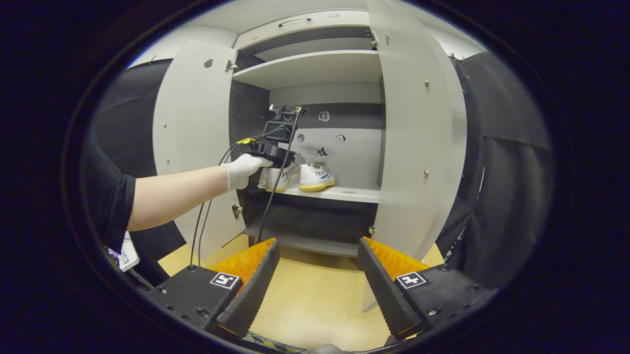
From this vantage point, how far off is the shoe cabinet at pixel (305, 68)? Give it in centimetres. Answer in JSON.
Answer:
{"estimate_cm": 39.1}
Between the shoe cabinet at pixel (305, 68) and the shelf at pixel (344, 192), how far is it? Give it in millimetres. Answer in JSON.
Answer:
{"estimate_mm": 469}
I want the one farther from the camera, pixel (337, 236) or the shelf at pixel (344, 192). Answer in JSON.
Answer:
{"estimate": "pixel (337, 236)"}
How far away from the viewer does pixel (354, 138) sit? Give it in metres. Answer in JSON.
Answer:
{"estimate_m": 0.586}
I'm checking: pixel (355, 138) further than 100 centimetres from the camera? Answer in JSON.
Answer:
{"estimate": false}
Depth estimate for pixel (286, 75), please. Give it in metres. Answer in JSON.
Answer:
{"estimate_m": 0.443}
